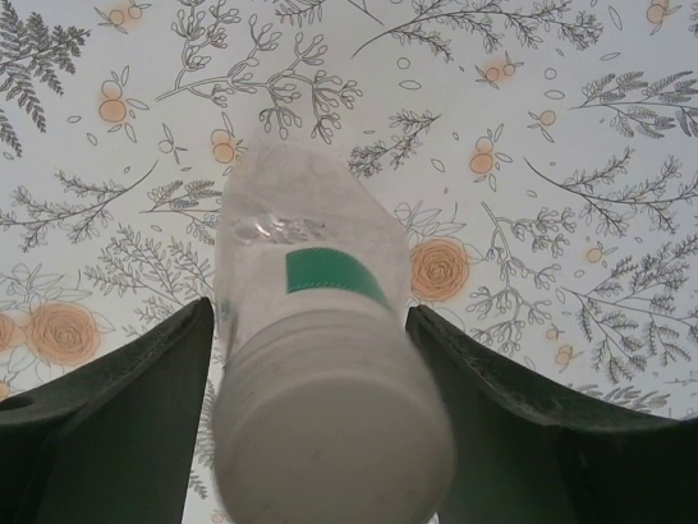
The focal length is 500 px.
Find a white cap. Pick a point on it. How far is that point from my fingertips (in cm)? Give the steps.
Where the fingertips would meet: at (308, 312), depth ≈ 14.9 cm
White cap: at (335, 460), depth ≈ 8.6 cm
Ahead = object depth - fingertip depth = 8.6 - 14.9 = -6.3 cm
Right of the fingertips ≈ 0.5 cm
Down from the fingertips ≈ 1.8 cm
Distance = √(ahead² + right² + down²) = √((-6.3)² + 0.5² + 1.8²) = 6.6 cm
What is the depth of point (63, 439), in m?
0.06
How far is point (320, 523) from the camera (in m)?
0.09
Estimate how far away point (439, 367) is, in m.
0.11
